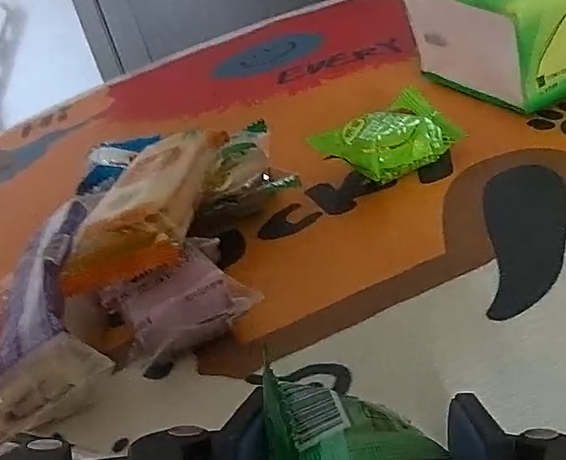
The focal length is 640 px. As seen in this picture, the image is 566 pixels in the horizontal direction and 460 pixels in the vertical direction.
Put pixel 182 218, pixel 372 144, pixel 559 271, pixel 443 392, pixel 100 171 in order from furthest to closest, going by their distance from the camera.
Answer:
pixel 100 171
pixel 372 144
pixel 182 218
pixel 559 271
pixel 443 392

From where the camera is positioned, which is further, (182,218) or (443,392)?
(182,218)

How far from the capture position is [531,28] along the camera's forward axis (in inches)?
10.90

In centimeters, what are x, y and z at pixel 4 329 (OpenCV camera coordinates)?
(-11.0, 3.8, 23.7)

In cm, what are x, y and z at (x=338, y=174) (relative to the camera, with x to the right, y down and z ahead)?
(2.6, -2.7, 30.9)

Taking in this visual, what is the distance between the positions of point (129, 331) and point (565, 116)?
0.226 m

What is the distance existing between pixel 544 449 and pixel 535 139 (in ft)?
0.734

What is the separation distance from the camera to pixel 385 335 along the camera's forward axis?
208 mm

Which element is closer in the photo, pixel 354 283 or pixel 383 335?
pixel 383 335

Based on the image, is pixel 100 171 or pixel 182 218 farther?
pixel 100 171

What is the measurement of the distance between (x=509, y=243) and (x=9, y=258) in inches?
10.60

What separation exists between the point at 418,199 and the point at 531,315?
0.088 m

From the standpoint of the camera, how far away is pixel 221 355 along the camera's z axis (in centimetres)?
22.5

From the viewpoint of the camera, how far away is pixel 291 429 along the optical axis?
116 millimetres

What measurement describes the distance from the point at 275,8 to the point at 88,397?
1.928 metres

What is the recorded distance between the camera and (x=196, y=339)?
0.720 feet

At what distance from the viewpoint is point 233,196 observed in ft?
0.944

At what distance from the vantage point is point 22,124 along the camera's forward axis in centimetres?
60.2

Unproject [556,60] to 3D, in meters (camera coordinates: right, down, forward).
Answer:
(0.131, -0.084, 0.290)

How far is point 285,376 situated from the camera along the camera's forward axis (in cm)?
20.6

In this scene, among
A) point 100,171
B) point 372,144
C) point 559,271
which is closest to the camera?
point 559,271

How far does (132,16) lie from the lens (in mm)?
1888

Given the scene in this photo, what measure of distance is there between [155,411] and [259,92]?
0.934 ft
